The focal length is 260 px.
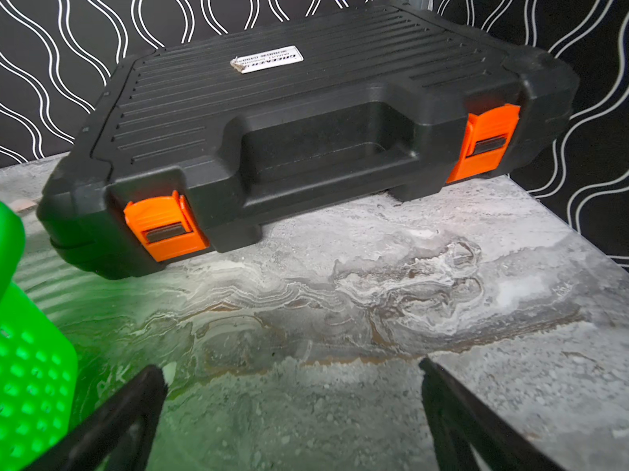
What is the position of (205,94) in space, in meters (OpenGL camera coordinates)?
(-0.095, 0.113, -0.218)

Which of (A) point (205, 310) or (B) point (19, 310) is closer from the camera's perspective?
(B) point (19, 310)

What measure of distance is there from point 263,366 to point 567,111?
0.263 meters

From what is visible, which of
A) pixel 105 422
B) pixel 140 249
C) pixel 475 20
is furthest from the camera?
pixel 475 20

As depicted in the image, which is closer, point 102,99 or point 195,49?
point 102,99

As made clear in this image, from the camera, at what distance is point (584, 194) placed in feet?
0.674

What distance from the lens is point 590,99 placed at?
0.623 ft

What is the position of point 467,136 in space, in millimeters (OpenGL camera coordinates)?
(106, 65, -192)

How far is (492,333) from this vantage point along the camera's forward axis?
16.5 cm

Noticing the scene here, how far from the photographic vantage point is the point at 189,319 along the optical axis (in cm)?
17.5

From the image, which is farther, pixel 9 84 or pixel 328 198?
pixel 9 84

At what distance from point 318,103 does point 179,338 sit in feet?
0.600

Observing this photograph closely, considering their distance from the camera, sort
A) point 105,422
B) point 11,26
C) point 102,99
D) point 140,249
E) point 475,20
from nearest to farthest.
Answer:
point 105,422 < point 140,249 < point 102,99 < point 475,20 < point 11,26

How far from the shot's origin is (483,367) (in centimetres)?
15.4

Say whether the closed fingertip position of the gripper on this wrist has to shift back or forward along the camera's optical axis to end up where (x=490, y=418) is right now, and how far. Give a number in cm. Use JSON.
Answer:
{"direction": "back", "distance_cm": 2.4}

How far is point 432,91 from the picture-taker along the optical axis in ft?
0.601

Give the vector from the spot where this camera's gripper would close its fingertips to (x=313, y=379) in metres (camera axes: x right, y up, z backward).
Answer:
(0.006, -0.027, -0.056)

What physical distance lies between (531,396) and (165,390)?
174 mm

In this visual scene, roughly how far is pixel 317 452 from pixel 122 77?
1.201 feet

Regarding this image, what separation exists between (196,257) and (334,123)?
149 mm

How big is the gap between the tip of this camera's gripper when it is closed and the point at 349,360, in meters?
0.070

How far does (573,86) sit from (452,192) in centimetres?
9.4

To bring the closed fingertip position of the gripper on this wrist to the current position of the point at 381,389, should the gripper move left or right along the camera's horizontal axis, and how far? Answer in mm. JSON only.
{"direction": "right", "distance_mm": 43}

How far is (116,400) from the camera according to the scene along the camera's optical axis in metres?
0.072

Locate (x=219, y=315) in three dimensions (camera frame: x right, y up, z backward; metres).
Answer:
(-0.065, -0.050, -0.176)

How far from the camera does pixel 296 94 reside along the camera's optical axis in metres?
0.203

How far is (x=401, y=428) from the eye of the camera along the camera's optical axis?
137mm
